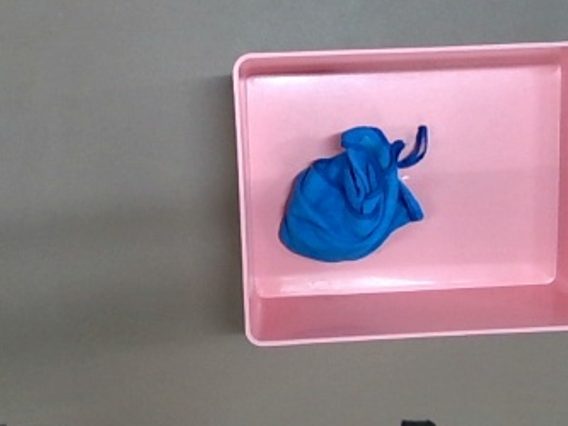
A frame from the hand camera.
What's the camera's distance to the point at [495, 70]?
62.5 cm

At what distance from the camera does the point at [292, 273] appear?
64.9 cm

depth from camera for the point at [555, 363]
68.3 cm

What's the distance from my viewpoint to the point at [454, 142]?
63.5 cm

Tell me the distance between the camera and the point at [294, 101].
61.9 cm

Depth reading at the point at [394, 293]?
65.6 cm

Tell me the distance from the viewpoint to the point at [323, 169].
61.1 cm

